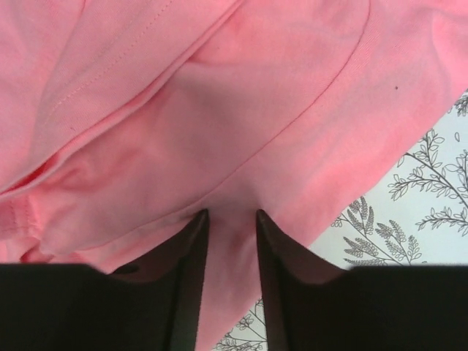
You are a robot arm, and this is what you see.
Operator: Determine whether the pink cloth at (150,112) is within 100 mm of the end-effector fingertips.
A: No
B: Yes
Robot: B
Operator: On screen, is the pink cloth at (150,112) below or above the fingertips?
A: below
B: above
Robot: B
